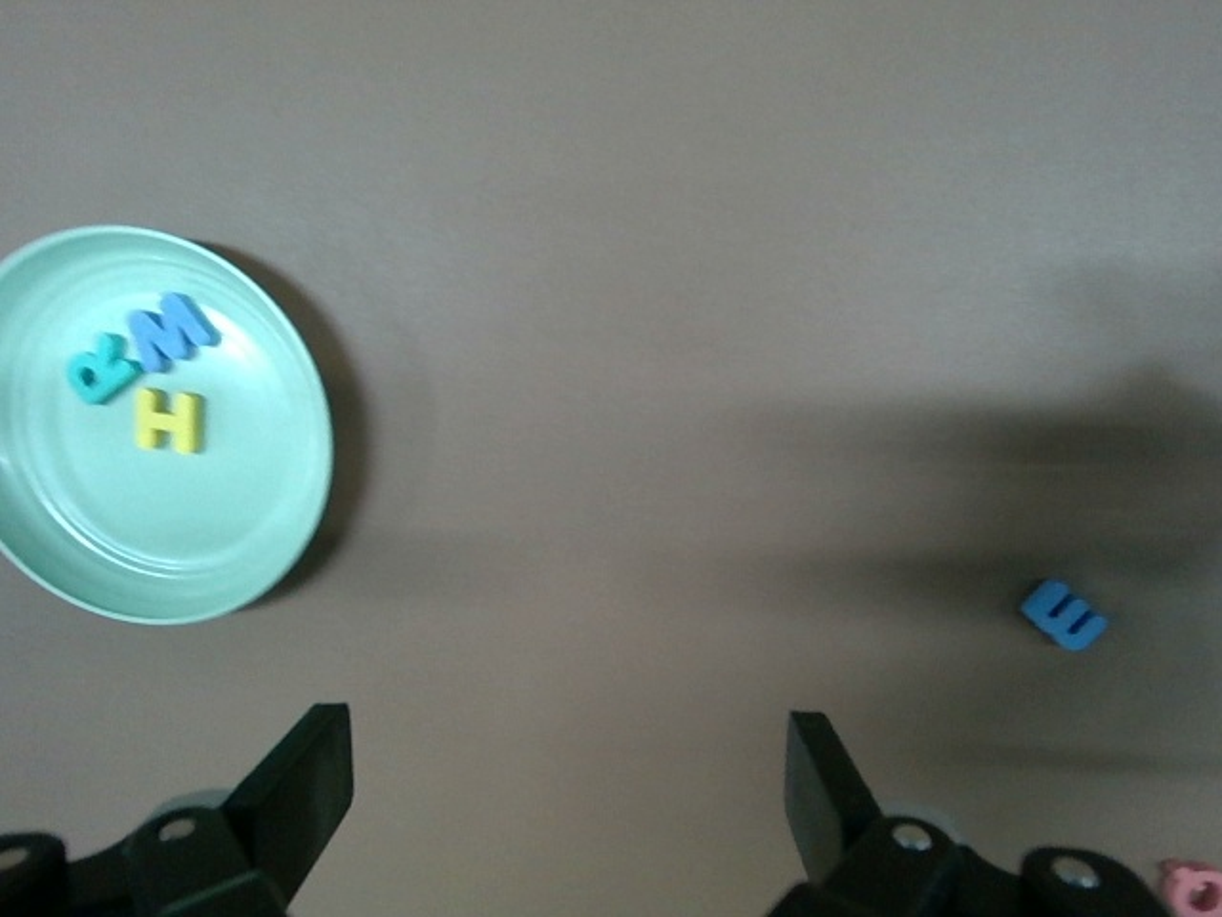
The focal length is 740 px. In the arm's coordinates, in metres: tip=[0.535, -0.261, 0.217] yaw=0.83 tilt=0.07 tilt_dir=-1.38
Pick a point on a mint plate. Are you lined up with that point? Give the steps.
Mint plate: at (268, 516)
Going straight down, the gripper lands at: (616, 522)
Error right in the image ≈ -0.183 m
Error up in the image ≈ 0.006 m
Image right, in the arm's axes = (cos(yaw), sin(yaw)) = (cos(0.83), sin(0.83)) = (0.675, 0.738)
Image up, in the arm's axes = (-sin(yaw), cos(yaw)) = (-0.738, 0.675)
Move = error right × image right + error up × image up = -0.183 × (0.675, 0.738) + 0.006 × (-0.738, 0.675) = (-0.128, -0.131) m
Goal = tip + move = (0.535, -0.261) + (-0.128, -0.131) = (0.407, -0.392) m
Distance to move = √((-0.128)² + (-0.131)²) = 0.183 m
Lined up (within 0.02 m)? 0.183 ≥ 0.02, so no
